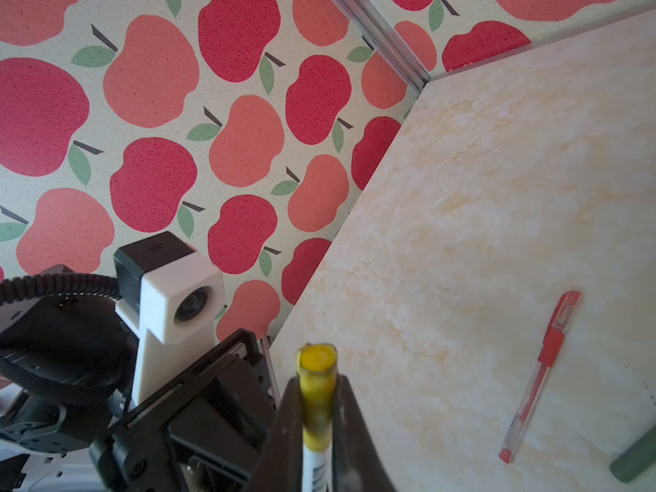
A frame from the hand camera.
<question>What's the spatial distance between point 314,428 and point 509,264 in metres? Tell me briefly.</question>
<answer>roughly 0.315 meters</answer>
<question>I'd like to know which is nearer the camera: point 284,433 or point 249,302. Answer in a sentence.</question>
<answer>The nearer one is point 284,433.</answer>
<question>does the camera sit more than 0.66 meters from point 586,219</question>
<answer>no</answer>
<question>I want to know how far point 509,264 is from the camera. Use metres. Tell me briefly.</question>
<answer>Estimated at 0.321 meters.</answer>
<question>i need the depth for point 281,404
Use metres. Answer in a sentence.</question>
<answer>The camera is 0.082 meters from point 281,404.</answer>
